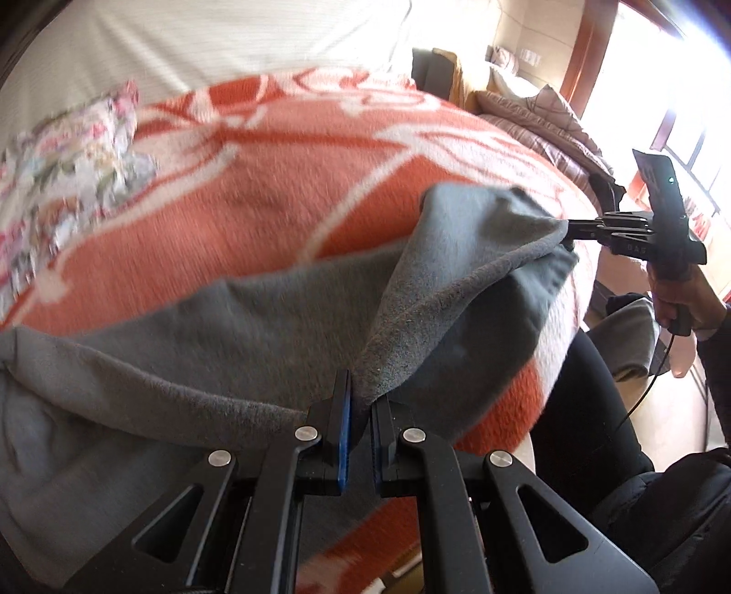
From where the camera stands, is the spot at pixel (329, 249) or the spot at pixel (181, 469) closer?
A) the spot at pixel (181, 469)
B) the spot at pixel (329, 249)
A
Of the spot at pixel (232, 113) and the spot at pixel (528, 353), which sits deeper in the scene?
A) the spot at pixel (232, 113)
B) the spot at pixel (528, 353)
A
Depth to the spot at pixel (193, 364), please.
A) 104 mm
B) 170 mm
B
Tell me: the spot at pixel (325, 538) or the spot at pixel (458, 427), which is nearer the camera?
A) the spot at pixel (458, 427)
B) the spot at pixel (325, 538)
B
Measure the straight-line distance from the spot at pixel (458, 427) to the spot at pixel (329, 249).
A) 130 mm
B) 187 mm
B
